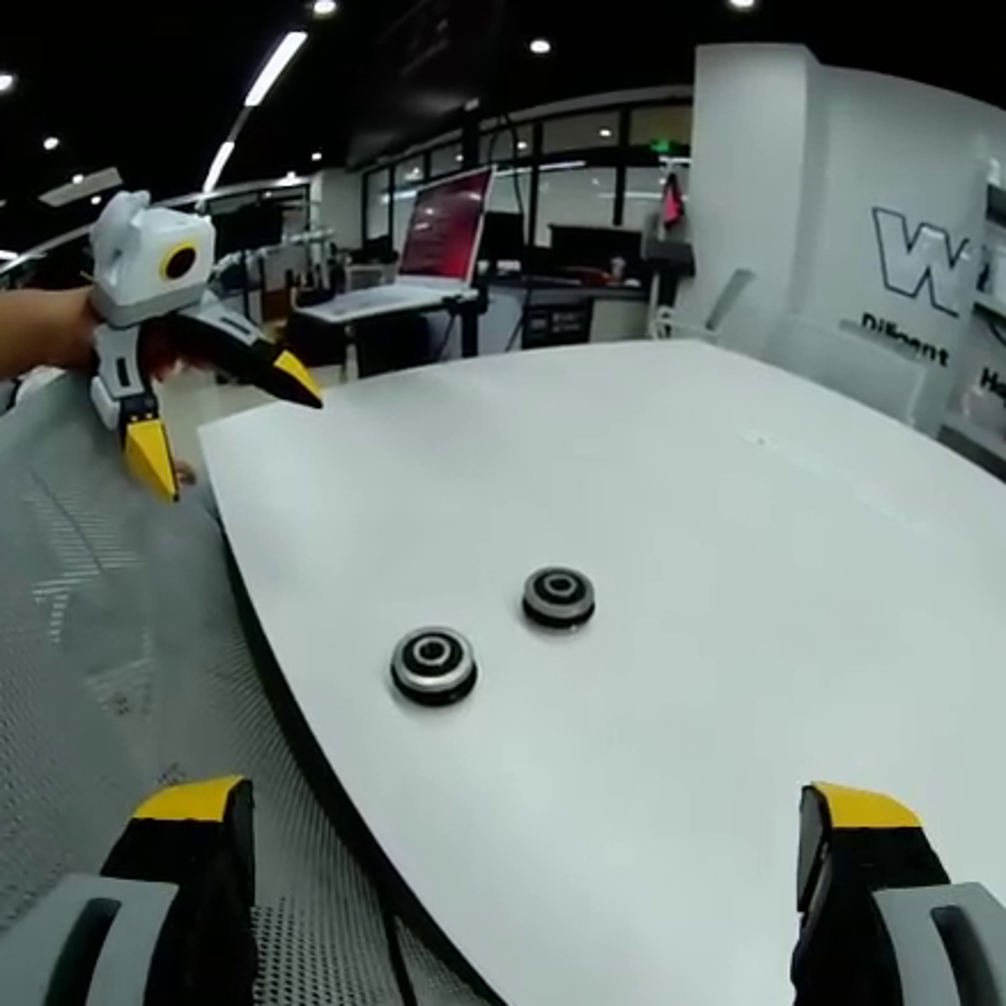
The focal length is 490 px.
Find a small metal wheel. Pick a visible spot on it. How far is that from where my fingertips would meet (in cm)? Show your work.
Where the fingertips would meet: pixel (542, 766), depth ≈ 12.5 cm
Small metal wheel: pixel (432, 664), depth ≈ 23.1 cm
Ahead = object depth - fingertip depth = 23.1 - 12.5 = 10.6 cm
Right of the fingertips ≈ -5.1 cm
Down from the fingertips ≈ -0.3 cm
Distance = sqrt(ahead^2 + right^2 + down^2) = sqrt(10.6^2 + (-5.1)^2 + (-0.3)^2) = 11.8 cm
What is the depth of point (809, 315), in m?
1.973
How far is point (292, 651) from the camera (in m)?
0.253
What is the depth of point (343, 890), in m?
0.158
